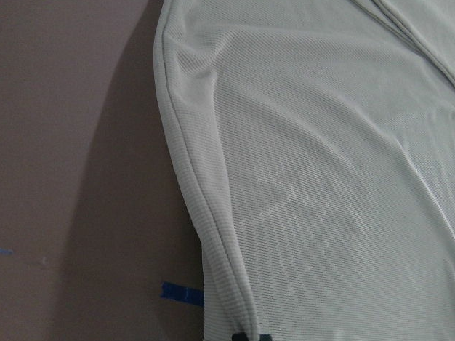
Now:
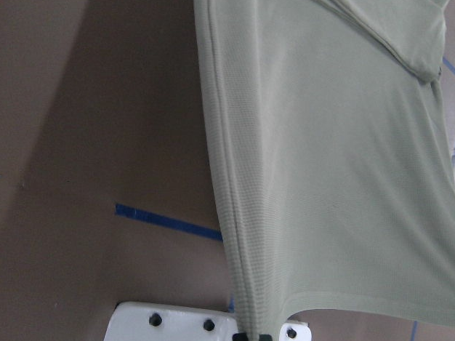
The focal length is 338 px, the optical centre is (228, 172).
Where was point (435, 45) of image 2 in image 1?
out of view
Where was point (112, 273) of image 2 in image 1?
out of view
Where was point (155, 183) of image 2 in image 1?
hidden
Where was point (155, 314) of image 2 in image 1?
out of view
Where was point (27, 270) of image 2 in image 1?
out of view
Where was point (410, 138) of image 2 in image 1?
out of view
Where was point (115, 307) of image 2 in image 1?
out of view
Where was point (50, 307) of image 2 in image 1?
out of view
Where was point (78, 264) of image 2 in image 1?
out of view
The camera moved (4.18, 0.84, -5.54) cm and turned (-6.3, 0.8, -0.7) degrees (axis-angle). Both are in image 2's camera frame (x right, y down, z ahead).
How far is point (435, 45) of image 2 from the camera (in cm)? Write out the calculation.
In image 1: out of view, so can't triangulate
Depth ≈ 50.0 cm
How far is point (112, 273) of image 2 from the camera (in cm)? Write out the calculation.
In image 1: out of view, so can't triangulate
Depth ≈ 28.2 cm
